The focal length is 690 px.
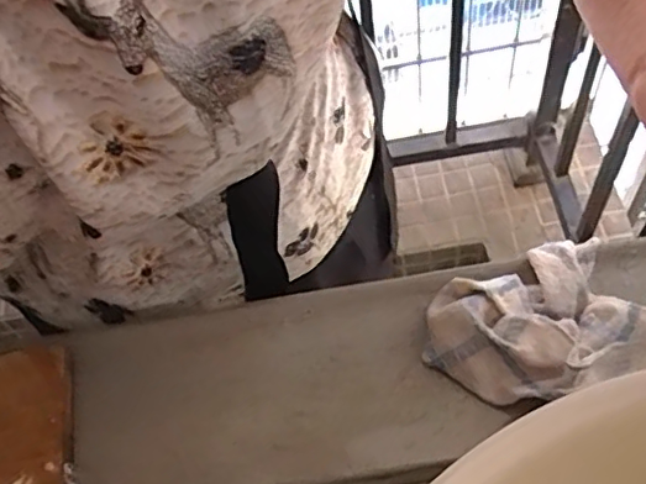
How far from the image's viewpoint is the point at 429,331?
16.75 inches

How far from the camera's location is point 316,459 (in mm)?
397

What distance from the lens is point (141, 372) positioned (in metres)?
0.446

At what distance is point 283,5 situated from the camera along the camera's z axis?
255mm

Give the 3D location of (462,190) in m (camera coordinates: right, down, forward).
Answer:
(0.265, -0.097, 1.305)

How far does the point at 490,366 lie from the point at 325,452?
10.8 centimetres

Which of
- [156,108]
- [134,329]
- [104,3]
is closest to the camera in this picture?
[104,3]

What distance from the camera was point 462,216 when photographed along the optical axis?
4.197 feet

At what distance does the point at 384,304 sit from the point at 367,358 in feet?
0.122

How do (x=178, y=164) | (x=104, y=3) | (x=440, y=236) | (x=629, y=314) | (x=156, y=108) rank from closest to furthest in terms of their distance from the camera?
1. (x=104, y=3)
2. (x=156, y=108)
3. (x=178, y=164)
4. (x=629, y=314)
5. (x=440, y=236)

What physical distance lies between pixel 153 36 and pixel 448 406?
0.273 m

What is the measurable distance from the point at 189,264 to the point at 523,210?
0.940 meters

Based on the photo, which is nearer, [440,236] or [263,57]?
[263,57]

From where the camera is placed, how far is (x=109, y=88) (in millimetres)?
250

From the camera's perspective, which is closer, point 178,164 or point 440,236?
point 178,164

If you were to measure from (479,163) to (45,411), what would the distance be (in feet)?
3.397

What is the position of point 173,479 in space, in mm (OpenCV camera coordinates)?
(-87, 138, 404)

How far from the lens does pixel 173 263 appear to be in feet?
1.397

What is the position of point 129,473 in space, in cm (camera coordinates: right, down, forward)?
(-11.4, 13.7, 41.0)

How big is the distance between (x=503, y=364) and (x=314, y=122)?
190 mm

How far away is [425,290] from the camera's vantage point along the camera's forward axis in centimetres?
44.0

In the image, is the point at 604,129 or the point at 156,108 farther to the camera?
the point at 604,129

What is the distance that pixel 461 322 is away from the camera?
395 millimetres
